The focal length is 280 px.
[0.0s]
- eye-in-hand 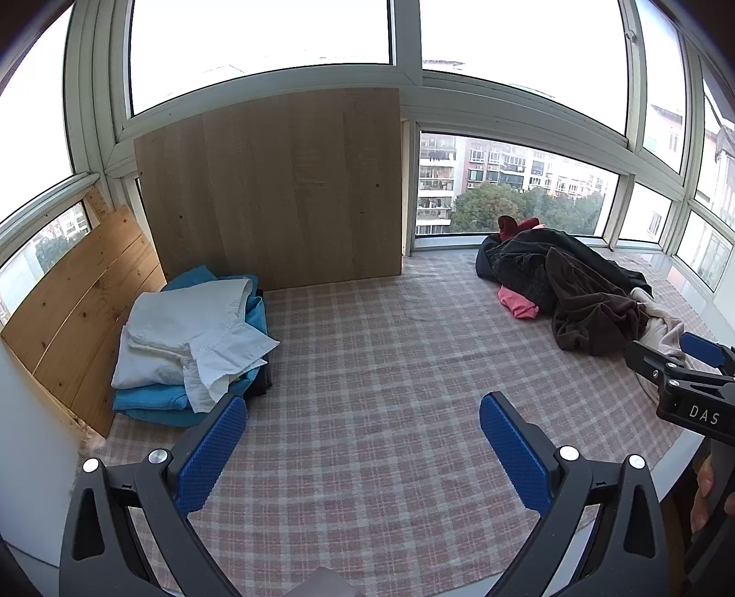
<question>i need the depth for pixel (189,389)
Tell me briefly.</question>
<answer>Estimated at 12.3 inches.</answer>
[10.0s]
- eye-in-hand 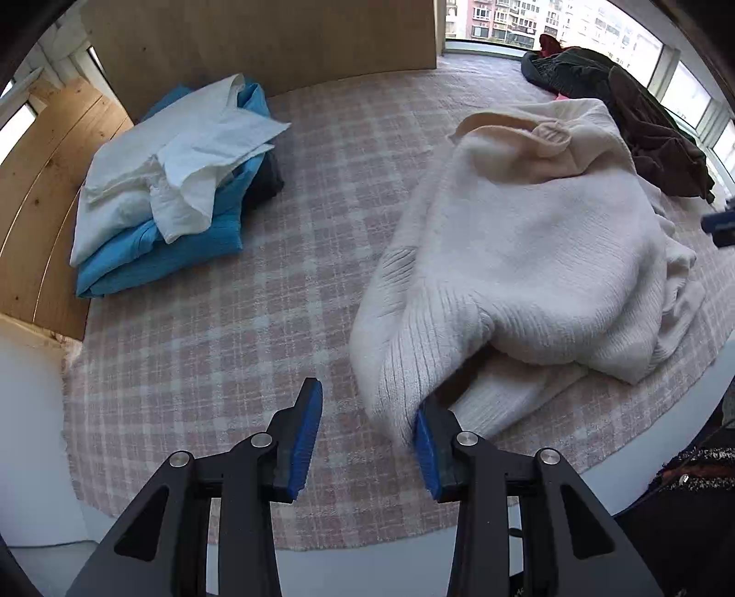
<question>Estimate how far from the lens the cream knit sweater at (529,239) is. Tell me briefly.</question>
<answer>Close to 6.9 inches.</answer>
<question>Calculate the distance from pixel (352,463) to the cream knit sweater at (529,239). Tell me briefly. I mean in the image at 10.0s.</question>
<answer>It comes to 8.0 inches.</answer>
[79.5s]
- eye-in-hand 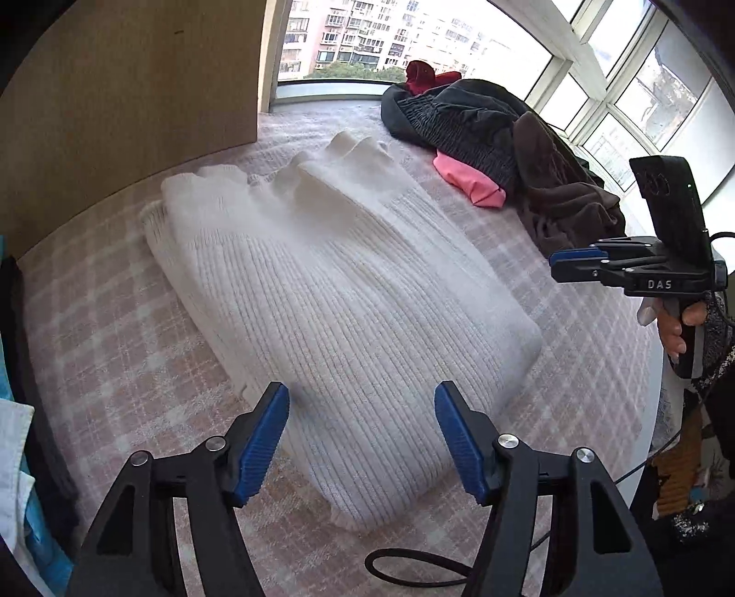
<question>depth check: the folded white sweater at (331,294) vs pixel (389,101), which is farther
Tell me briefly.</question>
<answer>Pixel (389,101) is more distant.</answer>
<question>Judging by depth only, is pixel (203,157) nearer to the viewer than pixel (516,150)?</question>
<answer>yes</answer>
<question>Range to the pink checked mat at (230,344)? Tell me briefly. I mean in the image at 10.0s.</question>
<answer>That's 8.4 inches.</answer>
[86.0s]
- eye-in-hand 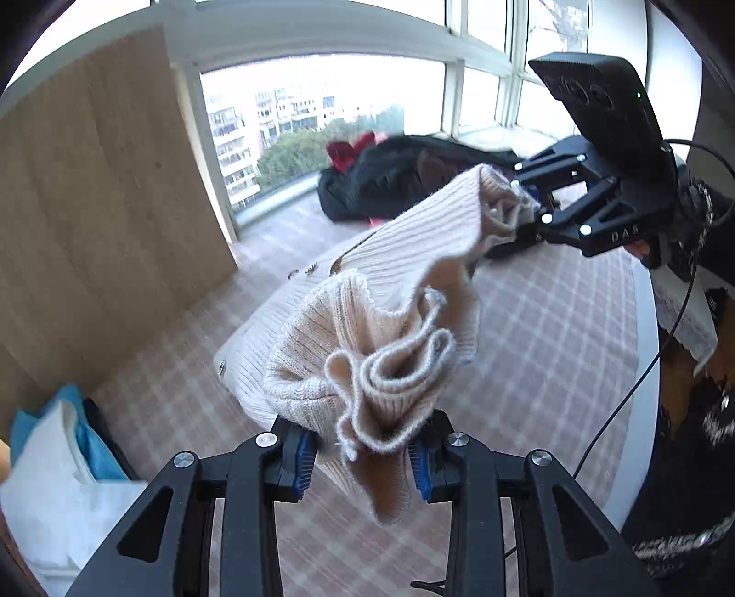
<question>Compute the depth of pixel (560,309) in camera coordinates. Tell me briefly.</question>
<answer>Estimated at 12.7 inches.</answer>
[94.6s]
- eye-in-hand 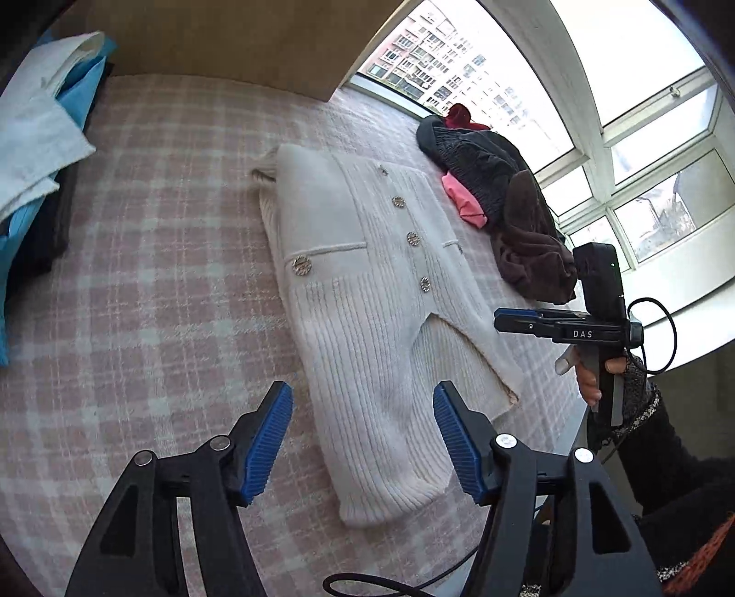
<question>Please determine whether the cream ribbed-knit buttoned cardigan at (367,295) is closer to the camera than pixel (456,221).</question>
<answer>yes</answer>
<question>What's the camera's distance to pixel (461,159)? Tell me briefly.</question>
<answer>I'd say 16.0 inches.</answer>
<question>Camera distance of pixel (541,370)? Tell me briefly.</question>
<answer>Pixel (541,370) sits about 14.8 inches away.</answer>
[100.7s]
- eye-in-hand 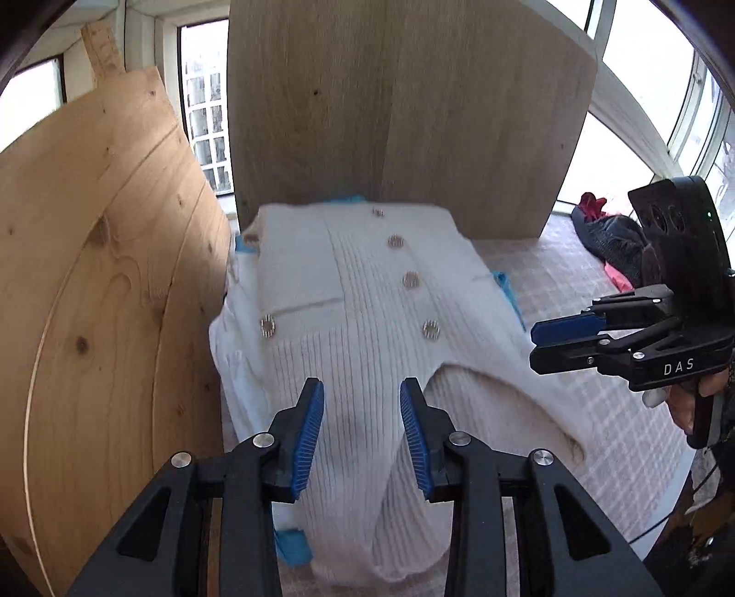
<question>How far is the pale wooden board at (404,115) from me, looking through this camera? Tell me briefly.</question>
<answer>It's 8.8 inches away.</answer>
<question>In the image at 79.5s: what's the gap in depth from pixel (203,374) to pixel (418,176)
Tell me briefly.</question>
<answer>Pixel (418,176) is 6.1 inches farther back.</answer>
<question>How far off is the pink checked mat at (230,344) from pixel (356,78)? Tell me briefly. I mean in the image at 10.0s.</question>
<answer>They're about 17.4 inches apart.</answer>
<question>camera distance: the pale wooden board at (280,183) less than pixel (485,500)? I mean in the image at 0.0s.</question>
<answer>no</answer>
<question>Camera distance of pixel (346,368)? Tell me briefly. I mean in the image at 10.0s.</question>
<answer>Around 7.8 inches.</answer>
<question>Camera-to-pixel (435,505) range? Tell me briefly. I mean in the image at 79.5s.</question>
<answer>4.9 inches from the camera.</answer>
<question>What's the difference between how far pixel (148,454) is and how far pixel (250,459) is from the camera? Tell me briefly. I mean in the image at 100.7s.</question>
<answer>Around 2.2 inches, I think.</answer>
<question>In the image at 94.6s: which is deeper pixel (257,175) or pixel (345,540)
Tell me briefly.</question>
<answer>Farther: pixel (257,175)</answer>
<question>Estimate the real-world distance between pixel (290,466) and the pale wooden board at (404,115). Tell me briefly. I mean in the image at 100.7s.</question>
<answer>I get 11.3 inches.</answer>
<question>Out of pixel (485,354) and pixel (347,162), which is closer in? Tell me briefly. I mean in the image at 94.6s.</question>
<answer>It looks like pixel (347,162) is nearer.</answer>
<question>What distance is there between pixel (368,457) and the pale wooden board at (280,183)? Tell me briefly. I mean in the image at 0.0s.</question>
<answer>Roughly 19.0 inches in a straight line.</answer>
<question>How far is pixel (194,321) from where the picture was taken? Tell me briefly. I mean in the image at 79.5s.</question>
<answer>It's about 5.5 inches away.</answer>
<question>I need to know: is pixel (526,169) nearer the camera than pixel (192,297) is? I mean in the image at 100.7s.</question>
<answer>no</answer>
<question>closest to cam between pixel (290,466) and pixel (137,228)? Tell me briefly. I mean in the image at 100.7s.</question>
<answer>pixel (290,466)</answer>
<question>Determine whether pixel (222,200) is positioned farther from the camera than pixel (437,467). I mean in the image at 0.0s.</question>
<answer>yes</answer>
